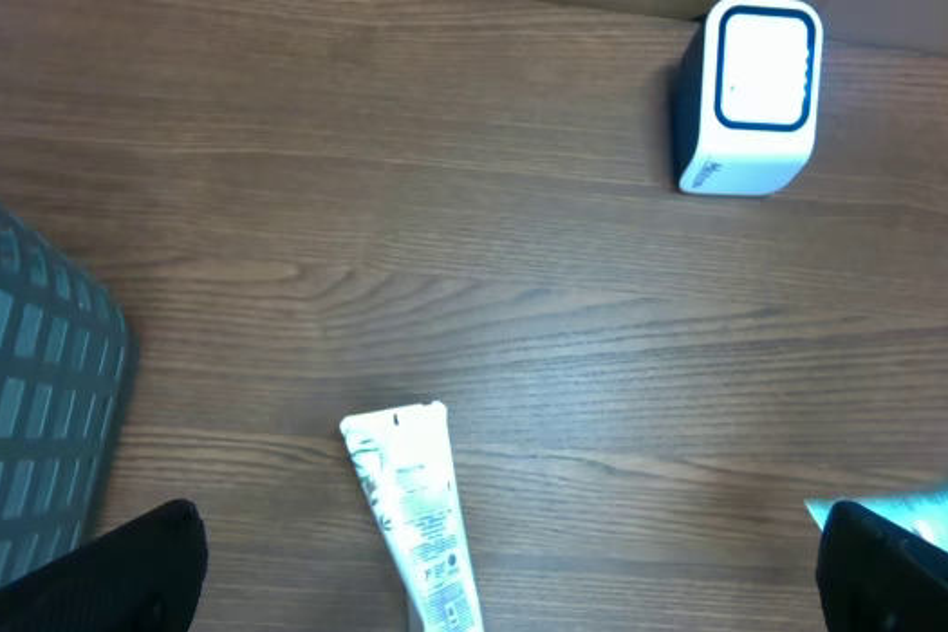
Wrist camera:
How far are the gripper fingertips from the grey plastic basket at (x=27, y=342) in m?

The Euclidean distance from the gripper fingertips to the grey plastic basket is 0.278 m.

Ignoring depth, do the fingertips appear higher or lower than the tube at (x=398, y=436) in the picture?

In the picture, the fingertips appear lower than the tube at (x=398, y=436).

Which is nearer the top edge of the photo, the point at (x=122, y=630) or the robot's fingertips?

The robot's fingertips are nearer the top of the photo than the point at (x=122, y=630).

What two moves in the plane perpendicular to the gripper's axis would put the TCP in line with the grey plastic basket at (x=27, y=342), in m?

The sideways and vertical offset from the gripper's axis to the grey plastic basket at (x=27, y=342) is 0.218 m to the left and 0.051 m down.

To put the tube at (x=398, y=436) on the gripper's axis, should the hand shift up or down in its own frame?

To aim directly at the tube at (x=398, y=436), the end effector must shift, in its own frame, down.

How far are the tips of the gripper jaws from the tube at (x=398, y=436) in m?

The distance separating the tube at (x=398, y=436) from the fingertips is 0.301 m.

